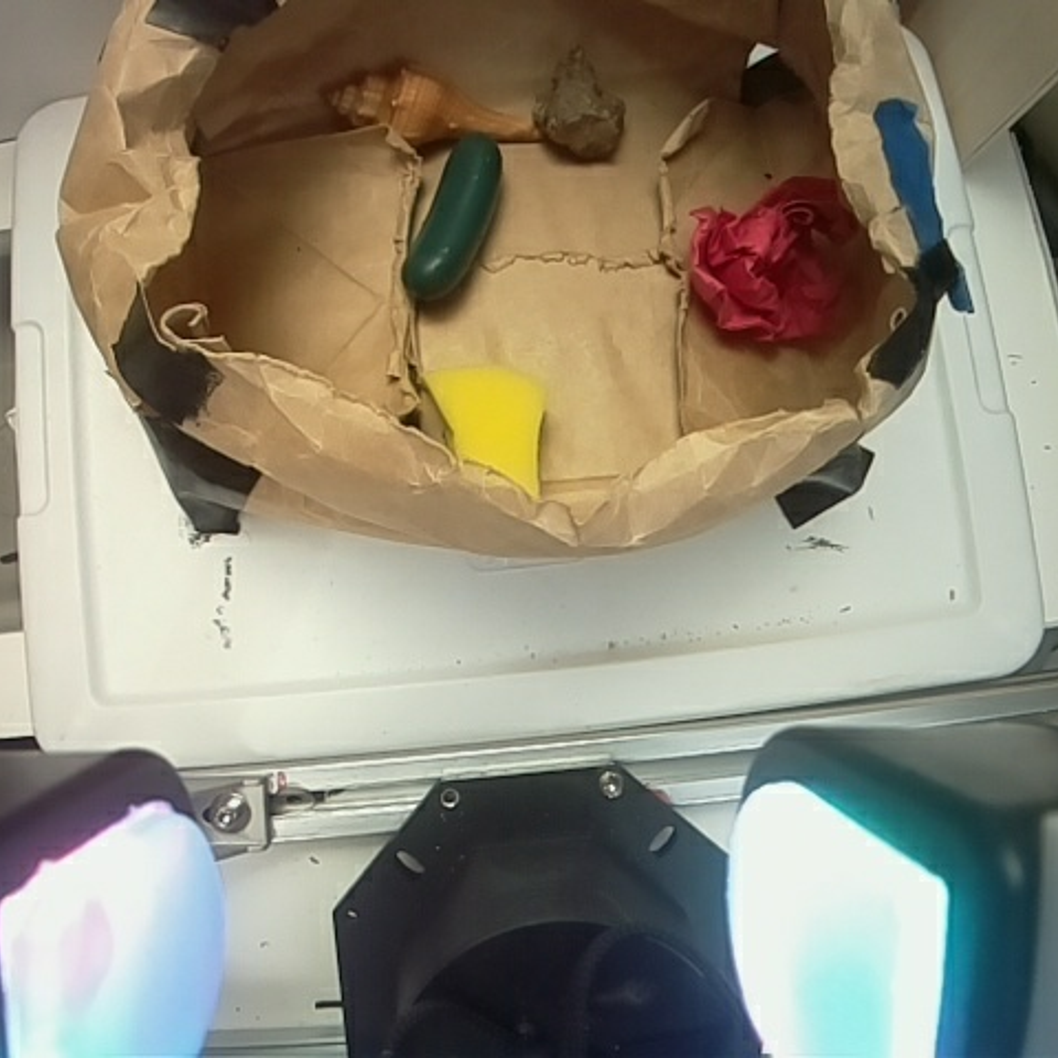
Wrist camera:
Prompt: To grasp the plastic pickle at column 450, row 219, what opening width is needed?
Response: approx. 24 mm

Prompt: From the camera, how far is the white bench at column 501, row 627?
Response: approx. 283 mm

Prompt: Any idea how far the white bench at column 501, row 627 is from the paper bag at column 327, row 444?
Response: approx. 138 mm

